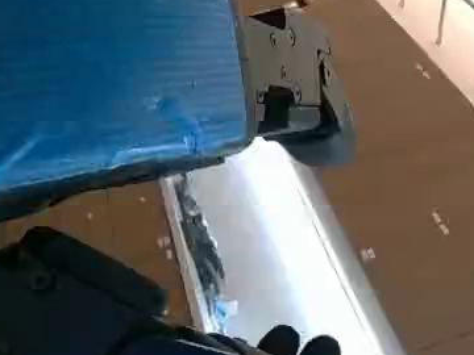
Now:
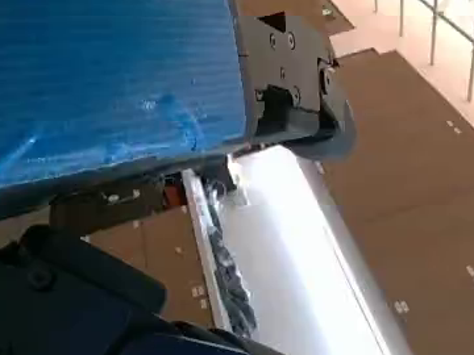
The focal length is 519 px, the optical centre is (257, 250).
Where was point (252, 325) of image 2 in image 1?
[220, 274]
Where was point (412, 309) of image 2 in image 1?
[379, 256]
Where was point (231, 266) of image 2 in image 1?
[197, 215]
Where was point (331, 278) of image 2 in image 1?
[298, 226]
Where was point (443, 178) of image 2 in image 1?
[411, 123]
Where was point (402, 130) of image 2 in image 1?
[370, 74]
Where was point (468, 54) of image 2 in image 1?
out of view
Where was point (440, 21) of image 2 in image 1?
out of view
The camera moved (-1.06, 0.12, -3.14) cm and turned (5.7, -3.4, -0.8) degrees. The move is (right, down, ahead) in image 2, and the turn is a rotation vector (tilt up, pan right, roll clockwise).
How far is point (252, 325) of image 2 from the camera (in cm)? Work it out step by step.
In image 1: (220, 274)
Lens distortion: small
Without the rotation = (220, 274) rotated by (-5.7, 3.4, 0.8) degrees = (250, 326)
Parallax in x = 250 − 252 = -2 px, too small to triangulate
Depth ≈ 272.9 cm
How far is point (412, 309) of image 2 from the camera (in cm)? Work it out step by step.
In image 1: (379, 256)
Lens distortion: small
Without the rotation = (379, 256) rotated by (-5.7, 3.4, 0.8) degrees = (412, 310)
Parallax in y = 310 − 309 = 1 px, too small to triangulate
Depth ≈ 204.6 cm
